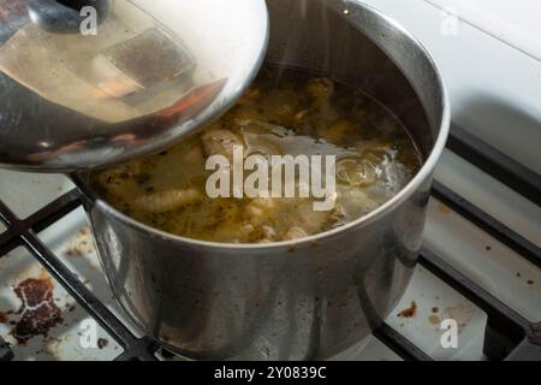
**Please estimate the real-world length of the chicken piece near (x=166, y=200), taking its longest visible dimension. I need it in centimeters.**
4.5

